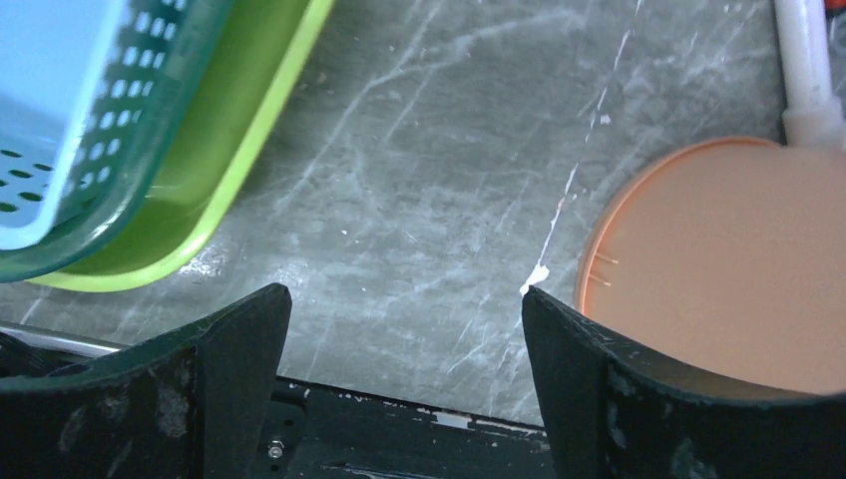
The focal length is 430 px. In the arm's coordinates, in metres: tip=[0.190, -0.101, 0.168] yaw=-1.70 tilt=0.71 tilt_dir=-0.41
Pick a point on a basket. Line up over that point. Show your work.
Basket: at (98, 57)
Where the gripper would land: (360, 220)
Offset right in the picture ≈ -0.102 m
Offset up in the picture ≈ 0.080 m
Picture right, in the arm's axes = (cos(yaw), sin(yaw)) = (cos(-1.70), sin(-1.70)) = (-0.129, -0.992)
Picture up, in the arm's axes = (-sin(yaw), cos(yaw)) = (0.992, -0.129)
Move = offset right * picture right + offset up * picture up = -0.102 * (-0.129, -0.992) + 0.080 * (0.992, -0.129) = (0.093, 0.091) m
Goal = tip + move = (0.190, -0.101) + (0.093, 0.091) = (0.283, -0.010) m
Length of the move = sqrt(0.093^2 + 0.091^2) = 0.130 m
Already lined up (within 0.02 m)? 0.130 >= 0.02, so no
